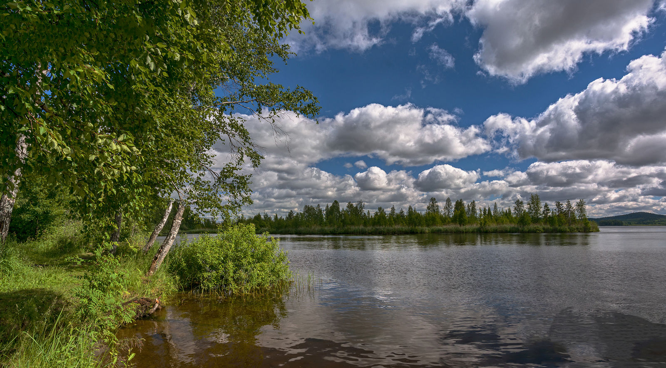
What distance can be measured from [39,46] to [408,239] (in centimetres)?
6735

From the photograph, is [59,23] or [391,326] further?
[391,326]

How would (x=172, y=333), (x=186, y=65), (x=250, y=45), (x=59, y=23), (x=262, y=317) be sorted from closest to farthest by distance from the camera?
(x=59, y=23)
(x=186, y=65)
(x=172, y=333)
(x=262, y=317)
(x=250, y=45)

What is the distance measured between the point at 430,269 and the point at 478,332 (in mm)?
14097

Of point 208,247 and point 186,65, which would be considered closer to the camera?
point 186,65

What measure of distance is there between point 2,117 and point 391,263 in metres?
27.4

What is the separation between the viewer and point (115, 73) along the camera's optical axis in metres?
5.25

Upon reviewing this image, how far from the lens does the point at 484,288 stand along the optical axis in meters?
17.8

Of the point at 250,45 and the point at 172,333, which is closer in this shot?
the point at 172,333

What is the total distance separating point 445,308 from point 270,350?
8.25m

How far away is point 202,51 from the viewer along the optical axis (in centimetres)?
677

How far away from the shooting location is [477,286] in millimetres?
18391

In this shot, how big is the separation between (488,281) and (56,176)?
2153 cm

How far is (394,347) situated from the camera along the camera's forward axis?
945cm

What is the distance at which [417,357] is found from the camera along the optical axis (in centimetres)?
873

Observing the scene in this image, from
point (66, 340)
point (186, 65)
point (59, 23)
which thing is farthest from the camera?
point (66, 340)

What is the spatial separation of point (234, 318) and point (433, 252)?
30913mm

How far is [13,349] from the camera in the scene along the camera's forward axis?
6441mm

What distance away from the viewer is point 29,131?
455cm

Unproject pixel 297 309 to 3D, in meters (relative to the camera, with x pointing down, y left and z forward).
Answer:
(5.31, 1.48, 13.35)

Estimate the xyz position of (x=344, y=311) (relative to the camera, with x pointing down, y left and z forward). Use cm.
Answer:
(535, -46, 1327)

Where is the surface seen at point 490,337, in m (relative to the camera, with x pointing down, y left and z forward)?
(5.04, -5.16, 10.37)

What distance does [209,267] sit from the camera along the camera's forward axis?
15945mm
